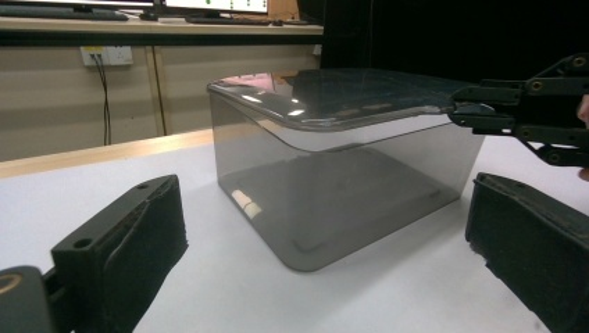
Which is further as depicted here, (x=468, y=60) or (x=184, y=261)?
(x=468, y=60)

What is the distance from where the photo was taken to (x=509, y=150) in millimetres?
449

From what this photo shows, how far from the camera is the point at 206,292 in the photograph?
0.20 meters

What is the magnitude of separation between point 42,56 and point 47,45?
363 millimetres

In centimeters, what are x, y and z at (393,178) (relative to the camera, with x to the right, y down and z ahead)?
(7.4, 0.9, 22.6)

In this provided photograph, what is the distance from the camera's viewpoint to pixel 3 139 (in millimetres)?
1114

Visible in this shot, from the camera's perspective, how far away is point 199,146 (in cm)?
39.0

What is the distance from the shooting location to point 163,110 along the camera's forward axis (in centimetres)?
142.6

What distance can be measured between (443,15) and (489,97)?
3.992 feet

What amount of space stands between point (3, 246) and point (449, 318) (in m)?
0.32

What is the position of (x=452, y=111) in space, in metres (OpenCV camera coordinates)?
(0.114, -0.040, 0.217)

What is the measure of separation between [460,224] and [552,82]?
0.468ft

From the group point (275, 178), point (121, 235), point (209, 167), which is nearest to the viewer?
point (121, 235)

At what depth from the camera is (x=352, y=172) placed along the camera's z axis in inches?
7.66

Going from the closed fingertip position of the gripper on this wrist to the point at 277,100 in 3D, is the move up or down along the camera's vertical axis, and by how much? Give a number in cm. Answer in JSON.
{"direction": "up", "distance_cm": 5.4}

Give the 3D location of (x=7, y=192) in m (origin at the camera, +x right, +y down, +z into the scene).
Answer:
(-0.268, 0.024, 0.280)

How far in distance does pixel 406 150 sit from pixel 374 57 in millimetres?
1351

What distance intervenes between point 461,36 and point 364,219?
1.22 m

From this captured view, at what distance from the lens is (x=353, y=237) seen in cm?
23.1

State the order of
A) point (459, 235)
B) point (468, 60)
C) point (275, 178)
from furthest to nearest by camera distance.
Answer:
point (468, 60) > point (459, 235) > point (275, 178)

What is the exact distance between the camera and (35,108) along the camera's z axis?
3.698ft

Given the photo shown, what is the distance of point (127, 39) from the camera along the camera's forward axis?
91.3cm

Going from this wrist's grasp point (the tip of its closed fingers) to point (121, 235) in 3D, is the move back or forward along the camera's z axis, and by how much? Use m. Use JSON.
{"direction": "back", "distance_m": 0.050}

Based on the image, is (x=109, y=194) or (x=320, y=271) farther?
(x=109, y=194)

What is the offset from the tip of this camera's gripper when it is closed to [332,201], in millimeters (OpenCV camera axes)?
(15, 15, 84)

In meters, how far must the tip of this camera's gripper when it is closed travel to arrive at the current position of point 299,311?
0.12
